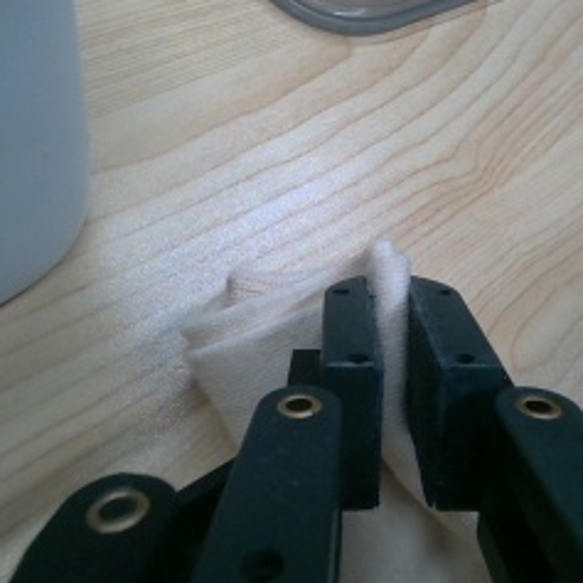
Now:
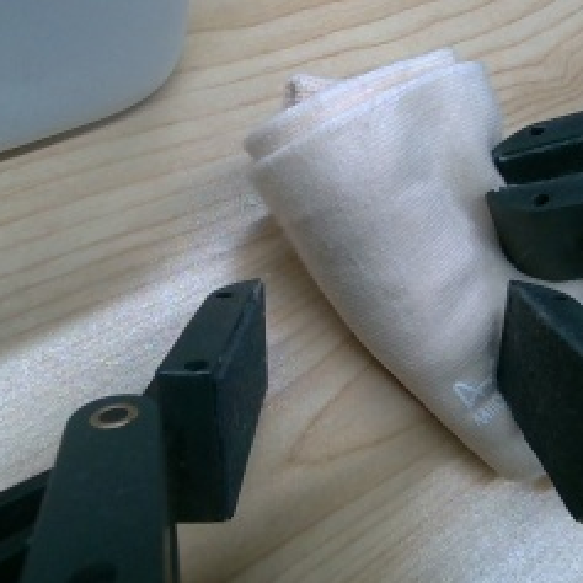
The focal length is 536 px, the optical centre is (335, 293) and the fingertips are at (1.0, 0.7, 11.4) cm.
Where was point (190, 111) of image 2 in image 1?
[106, 268]
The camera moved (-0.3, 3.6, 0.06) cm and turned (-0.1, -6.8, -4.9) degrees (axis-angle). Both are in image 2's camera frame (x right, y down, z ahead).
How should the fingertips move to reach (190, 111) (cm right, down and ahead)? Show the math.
In image 1: (106, 268)
Lens distortion: small
Without the rotation = (106, 268) rotated by (0.1, 6.8, 4.9) degrees = (181, 252)
Parallax in y = 252 - 111 = 141 px
Pixels from centre = 252 - 293 = -41 px
Depth = (focal length * move down - pixels from centre * move ahead) / parallax = (536 * 3.6 - (-41) * 0.06) / 141 = (1929.6 - (-2.46)) / 141 = 1932.06 / 141 = 13.7 cm
Right of the camera = (x - centre x) * depth / focal length = (190 - 335) * 13.7 / 536 = -3.7 cm
Down from the camera = (y - centre y) * depth / focal length = (111 - 293) * 13.7 / 536 = -4.7 cm
From the fingertips = (right, down, depth) - fingertips = (-3.7, -4.7, 13.7) - (1.0, 0.7, 11.4) = (-4.7, -5.4, 2.3) cm
Would the fingertips close on that exact spot? no
